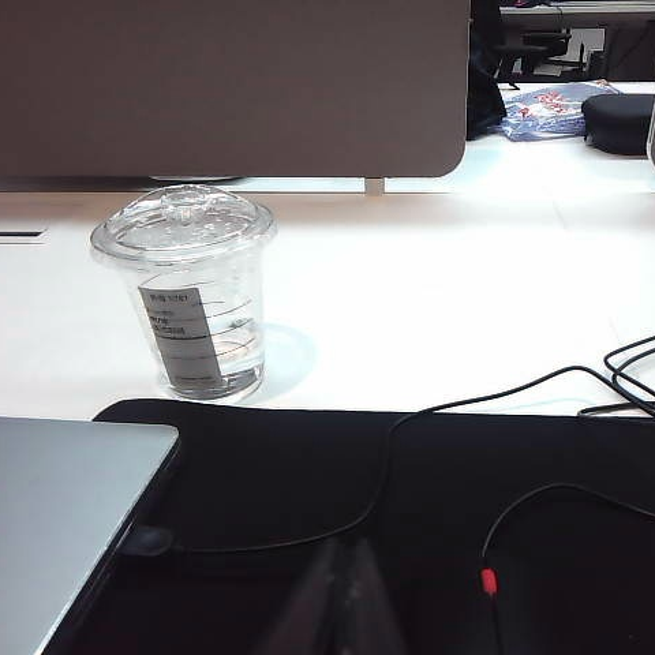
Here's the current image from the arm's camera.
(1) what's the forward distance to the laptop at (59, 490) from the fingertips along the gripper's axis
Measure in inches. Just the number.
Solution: 5.4
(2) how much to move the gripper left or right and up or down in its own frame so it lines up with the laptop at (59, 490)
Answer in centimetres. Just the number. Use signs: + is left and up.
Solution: [+15.2, -13.0]
